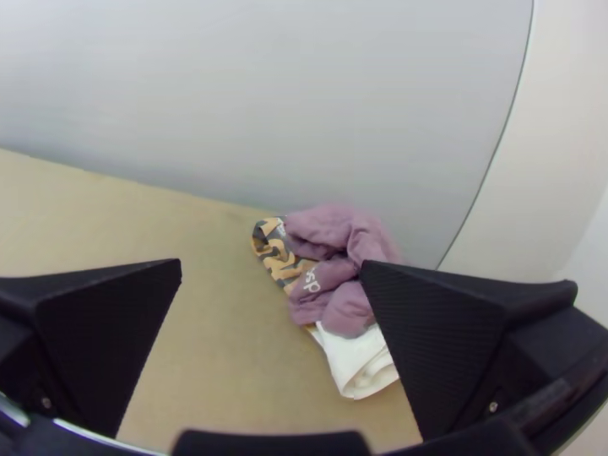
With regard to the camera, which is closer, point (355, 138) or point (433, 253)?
point (355, 138)

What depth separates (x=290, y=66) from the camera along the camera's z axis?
0.467 m

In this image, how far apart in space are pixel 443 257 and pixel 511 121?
429mm

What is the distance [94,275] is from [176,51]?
523mm

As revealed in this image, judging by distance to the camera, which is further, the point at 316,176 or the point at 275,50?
the point at 316,176

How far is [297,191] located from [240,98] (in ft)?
0.734

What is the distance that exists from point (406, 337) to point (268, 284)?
0.333 meters

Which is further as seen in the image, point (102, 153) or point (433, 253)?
point (433, 253)

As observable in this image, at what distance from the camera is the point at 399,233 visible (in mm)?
708

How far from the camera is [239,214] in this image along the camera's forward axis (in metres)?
0.520

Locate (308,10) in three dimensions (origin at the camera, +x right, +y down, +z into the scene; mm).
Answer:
(19, -382, 410)

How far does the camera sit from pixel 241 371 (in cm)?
27.7

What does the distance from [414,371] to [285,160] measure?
1.721ft

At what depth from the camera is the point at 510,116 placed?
56.7 cm

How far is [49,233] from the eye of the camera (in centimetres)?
31.2

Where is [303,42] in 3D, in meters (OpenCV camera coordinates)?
(0.006, -0.330, 0.445)

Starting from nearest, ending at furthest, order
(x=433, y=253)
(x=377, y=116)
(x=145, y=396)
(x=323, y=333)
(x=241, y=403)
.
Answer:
1. (x=145, y=396)
2. (x=241, y=403)
3. (x=323, y=333)
4. (x=377, y=116)
5. (x=433, y=253)

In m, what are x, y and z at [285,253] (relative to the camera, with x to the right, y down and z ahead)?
(-0.025, 0.035, 0.393)

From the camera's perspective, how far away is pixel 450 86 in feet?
1.691

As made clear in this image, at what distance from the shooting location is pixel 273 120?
0.518 meters

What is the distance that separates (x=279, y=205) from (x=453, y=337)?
0.566m

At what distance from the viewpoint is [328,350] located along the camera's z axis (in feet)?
0.953

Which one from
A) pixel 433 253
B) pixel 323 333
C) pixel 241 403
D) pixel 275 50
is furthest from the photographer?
pixel 433 253
